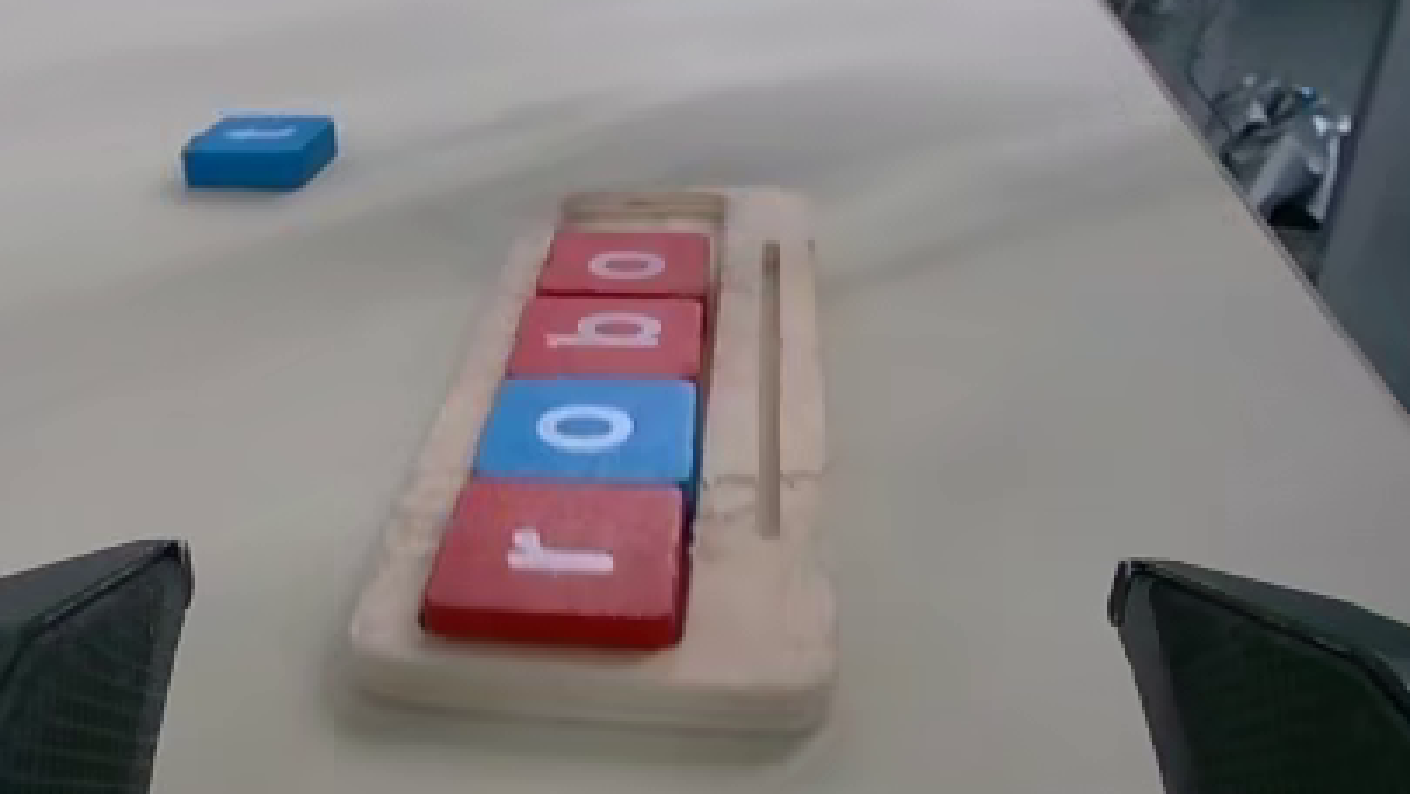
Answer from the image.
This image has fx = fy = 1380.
Prompt: Determine the physical width of the red tile at pixel (544, 558). Answer in cm.
Response: 3.0

Prompt: Quick one: the blue tile at pixel (551, 426) or the wooden tray, which is farther out from the camera?
Response: blue tile

